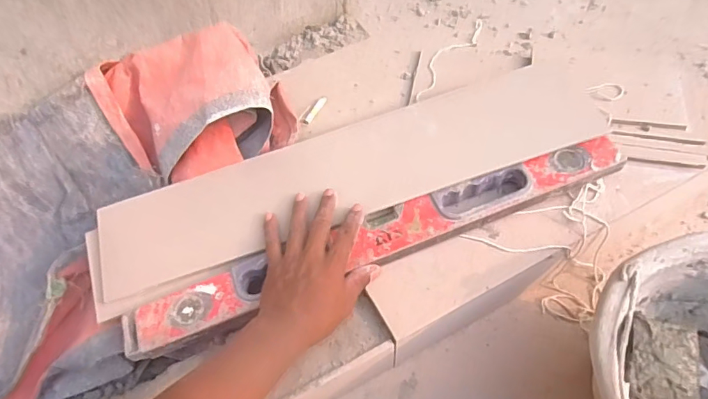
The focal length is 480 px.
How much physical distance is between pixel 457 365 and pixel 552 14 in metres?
0.536

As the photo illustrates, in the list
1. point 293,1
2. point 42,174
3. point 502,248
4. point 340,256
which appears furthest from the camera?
point 293,1

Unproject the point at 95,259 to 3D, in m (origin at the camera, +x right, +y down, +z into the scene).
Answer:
(-0.297, 0.069, 0.549)

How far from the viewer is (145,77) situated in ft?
1.967

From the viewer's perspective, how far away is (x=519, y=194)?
52.9 centimetres

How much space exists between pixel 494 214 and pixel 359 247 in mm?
154

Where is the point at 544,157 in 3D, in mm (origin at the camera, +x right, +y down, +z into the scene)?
(217, -48, 546)

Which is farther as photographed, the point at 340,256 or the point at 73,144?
the point at 73,144

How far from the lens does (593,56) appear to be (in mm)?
662

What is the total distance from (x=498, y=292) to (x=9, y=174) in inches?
23.80

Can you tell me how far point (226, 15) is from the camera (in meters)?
0.656

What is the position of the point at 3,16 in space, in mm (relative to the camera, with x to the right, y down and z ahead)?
(-392, -204, 536)

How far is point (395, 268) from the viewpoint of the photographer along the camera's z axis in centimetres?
52.6

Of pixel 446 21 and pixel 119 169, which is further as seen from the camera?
pixel 446 21

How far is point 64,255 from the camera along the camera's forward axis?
57.9 cm

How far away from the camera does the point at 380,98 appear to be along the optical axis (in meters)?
0.662

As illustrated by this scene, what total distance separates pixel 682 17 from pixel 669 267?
45.9 centimetres

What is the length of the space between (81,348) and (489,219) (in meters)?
0.474

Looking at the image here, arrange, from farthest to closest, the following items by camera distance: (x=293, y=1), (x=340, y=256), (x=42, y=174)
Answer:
(x=293, y=1) → (x=42, y=174) → (x=340, y=256)

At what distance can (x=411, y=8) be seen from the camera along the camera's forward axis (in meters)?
0.761

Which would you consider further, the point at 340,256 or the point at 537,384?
the point at 537,384

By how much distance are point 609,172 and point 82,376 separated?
686mm

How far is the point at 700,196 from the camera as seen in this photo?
0.645m
